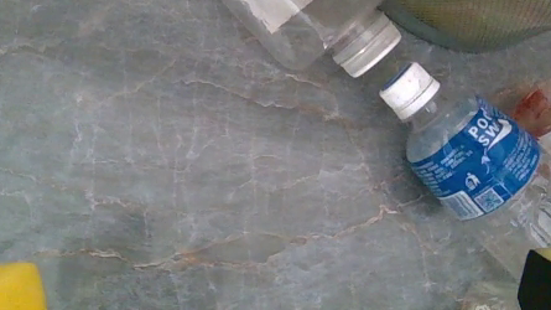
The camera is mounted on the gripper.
### Looking at a transparency of this image from the side where it reads correctly, is the bottle at (x=487, y=169) to the left or right?
Right

### Once the picture is rotated 180 degrees, which would have the smaller top-origin y pixel value, the white cap at (x=407, y=93) or the bottle at (x=487, y=169)?
The bottle

### Would the bottle at (x=487, y=169) survive a crop that discards the left half of the image?
Yes

